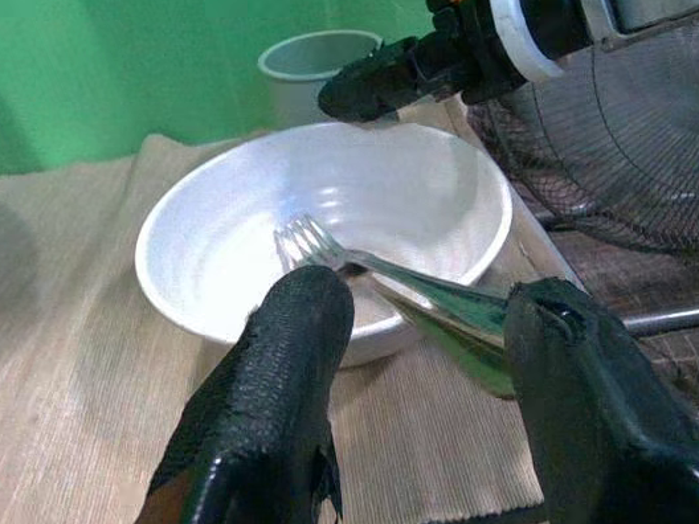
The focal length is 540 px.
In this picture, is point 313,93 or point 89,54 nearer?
point 313,93

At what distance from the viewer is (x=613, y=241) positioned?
1.888 ft

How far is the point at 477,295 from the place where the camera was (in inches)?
6.29

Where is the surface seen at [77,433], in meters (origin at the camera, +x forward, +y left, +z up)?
(0.226, 0.110, -0.070)

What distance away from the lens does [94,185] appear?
39.2 centimetres

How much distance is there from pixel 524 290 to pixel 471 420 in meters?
0.126

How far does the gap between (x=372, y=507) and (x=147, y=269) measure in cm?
12.0

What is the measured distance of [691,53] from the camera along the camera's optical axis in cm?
42.3

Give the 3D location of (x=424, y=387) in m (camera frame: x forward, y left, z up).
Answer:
(0.218, -0.031, -0.051)

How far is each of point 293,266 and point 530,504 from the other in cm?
14.6

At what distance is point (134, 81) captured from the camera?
1.272 feet

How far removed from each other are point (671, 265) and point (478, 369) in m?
0.542

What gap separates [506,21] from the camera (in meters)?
0.210

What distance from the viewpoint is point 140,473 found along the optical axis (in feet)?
0.685

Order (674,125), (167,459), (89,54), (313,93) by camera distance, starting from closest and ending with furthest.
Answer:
(167,459), (313,93), (89,54), (674,125)

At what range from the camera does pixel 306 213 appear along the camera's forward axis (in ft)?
0.938

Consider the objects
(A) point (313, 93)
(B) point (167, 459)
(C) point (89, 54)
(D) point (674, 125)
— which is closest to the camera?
(B) point (167, 459)

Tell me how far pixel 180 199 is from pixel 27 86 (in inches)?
8.48

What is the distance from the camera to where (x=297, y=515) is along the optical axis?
68 mm

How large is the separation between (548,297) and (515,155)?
0.476 m

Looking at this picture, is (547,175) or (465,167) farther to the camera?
(547,175)

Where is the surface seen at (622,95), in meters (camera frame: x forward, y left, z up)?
(0.450, -0.237, 0.144)

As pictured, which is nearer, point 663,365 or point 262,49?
point 262,49
